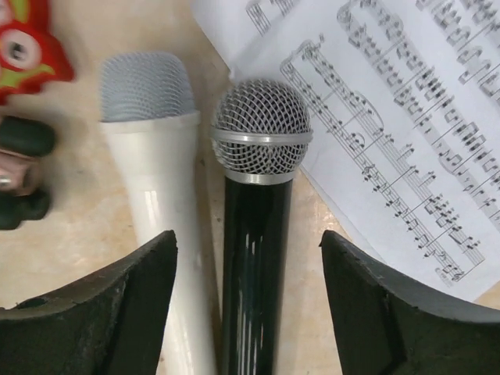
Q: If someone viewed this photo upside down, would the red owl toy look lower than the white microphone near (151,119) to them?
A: Yes.
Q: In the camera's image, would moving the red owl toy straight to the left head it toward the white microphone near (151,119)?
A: No.
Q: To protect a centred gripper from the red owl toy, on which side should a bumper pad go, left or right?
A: Left.
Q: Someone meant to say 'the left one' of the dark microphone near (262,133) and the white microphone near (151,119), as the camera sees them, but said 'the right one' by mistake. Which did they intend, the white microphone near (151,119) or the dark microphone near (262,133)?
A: The white microphone.
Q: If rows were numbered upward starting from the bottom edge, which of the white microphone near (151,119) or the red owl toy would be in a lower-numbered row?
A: The white microphone.
